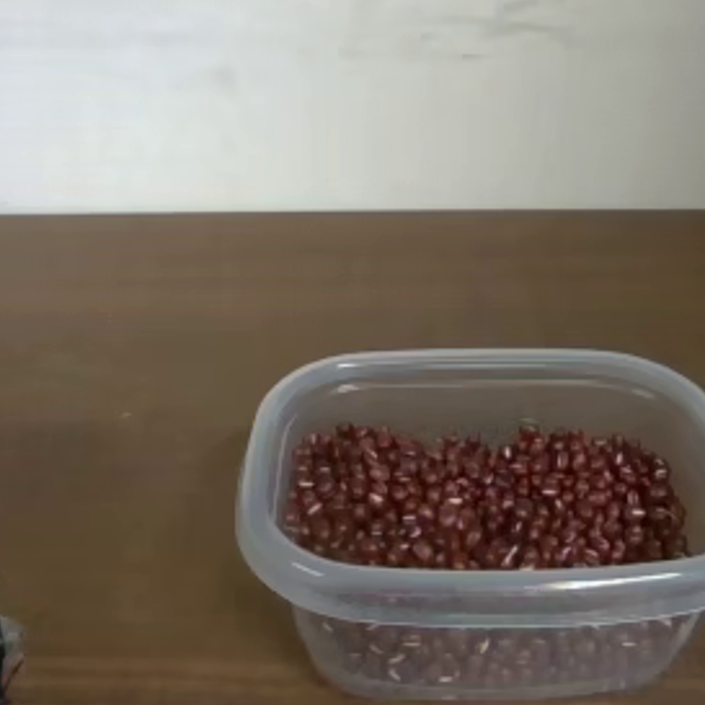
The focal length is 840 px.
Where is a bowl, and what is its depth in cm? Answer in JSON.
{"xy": [579, 631], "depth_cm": 24.6}
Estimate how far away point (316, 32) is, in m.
0.562
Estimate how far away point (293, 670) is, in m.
0.284
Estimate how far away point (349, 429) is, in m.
0.309
